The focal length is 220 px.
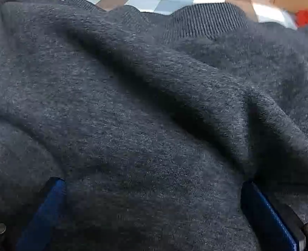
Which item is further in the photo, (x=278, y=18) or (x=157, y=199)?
(x=278, y=18)

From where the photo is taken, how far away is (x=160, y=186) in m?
0.095

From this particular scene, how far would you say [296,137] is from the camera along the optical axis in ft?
0.286

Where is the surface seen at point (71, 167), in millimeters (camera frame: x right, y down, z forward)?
(-41, 21, 103)

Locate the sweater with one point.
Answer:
[152, 105]

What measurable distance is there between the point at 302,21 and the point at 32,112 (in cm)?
165.9

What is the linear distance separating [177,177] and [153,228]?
0.082ft

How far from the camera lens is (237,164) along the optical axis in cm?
10.2

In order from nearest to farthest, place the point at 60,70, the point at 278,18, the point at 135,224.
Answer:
the point at 135,224, the point at 60,70, the point at 278,18

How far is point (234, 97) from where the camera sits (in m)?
0.096

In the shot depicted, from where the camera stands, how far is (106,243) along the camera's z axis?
0.079m

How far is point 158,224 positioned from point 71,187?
0.148 feet

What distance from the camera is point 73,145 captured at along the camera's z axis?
0.337 feet

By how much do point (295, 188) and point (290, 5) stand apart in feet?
6.187

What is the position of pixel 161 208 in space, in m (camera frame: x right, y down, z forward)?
(0.003, 0.036, 0.089)

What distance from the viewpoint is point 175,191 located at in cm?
9.4

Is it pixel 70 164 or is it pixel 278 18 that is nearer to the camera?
pixel 70 164

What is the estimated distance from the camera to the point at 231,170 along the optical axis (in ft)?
0.338
